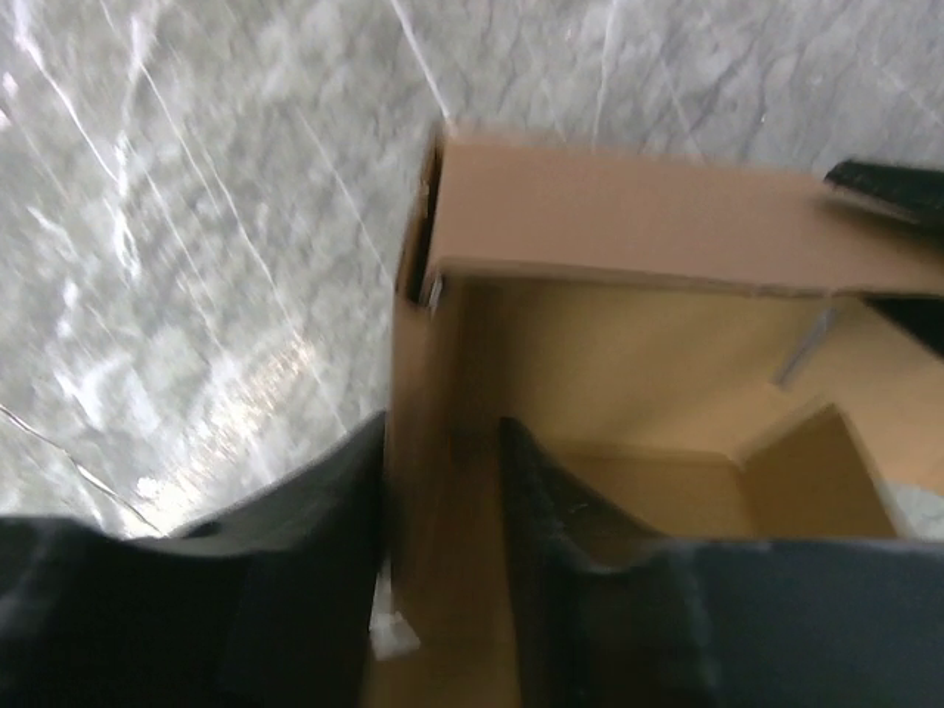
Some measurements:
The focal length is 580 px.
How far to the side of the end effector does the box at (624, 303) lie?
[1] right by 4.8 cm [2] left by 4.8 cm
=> 1
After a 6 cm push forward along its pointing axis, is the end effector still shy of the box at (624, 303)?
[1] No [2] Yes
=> 1
